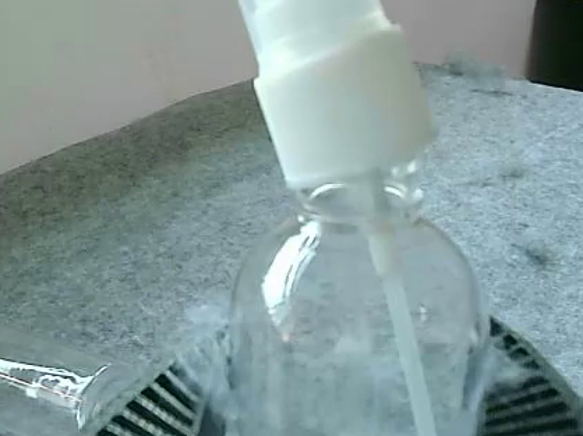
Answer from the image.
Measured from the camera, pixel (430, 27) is 82.5 centimetres away.
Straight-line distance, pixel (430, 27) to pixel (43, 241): 60.1 centimetres.
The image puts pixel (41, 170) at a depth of 48.0 centimetres.
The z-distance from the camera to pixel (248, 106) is 58.3 centimetres.
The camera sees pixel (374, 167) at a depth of 9.0 centimetres.
